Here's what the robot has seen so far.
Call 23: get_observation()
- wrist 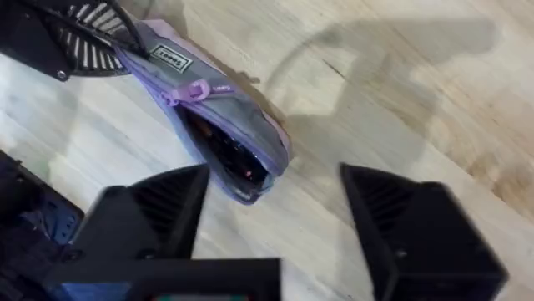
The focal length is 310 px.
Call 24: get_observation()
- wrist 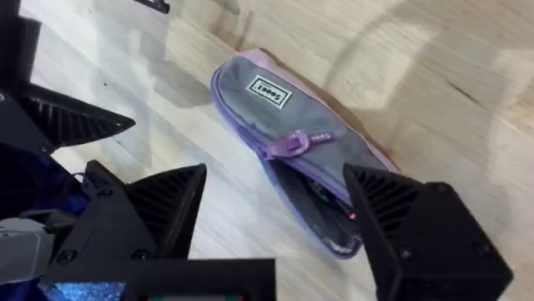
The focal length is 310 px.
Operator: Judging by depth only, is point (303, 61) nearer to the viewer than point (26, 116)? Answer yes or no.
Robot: No
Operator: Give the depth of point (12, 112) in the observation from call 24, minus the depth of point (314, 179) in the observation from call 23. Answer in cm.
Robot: -14.3 centimeters
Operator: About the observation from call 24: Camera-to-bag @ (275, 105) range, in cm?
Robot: 27.6 centimeters
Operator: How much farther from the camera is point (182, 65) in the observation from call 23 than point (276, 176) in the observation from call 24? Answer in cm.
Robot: 4.5 centimeters
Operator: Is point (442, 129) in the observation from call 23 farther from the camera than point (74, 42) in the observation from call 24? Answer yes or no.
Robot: No
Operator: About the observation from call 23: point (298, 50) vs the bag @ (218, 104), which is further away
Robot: Point (298, 50)
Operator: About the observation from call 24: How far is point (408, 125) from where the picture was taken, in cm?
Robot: 29.5 centimeters
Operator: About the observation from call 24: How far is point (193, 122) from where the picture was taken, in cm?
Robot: 39.9 centimeters
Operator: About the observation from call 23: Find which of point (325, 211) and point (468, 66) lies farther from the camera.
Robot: Point (325, 211)
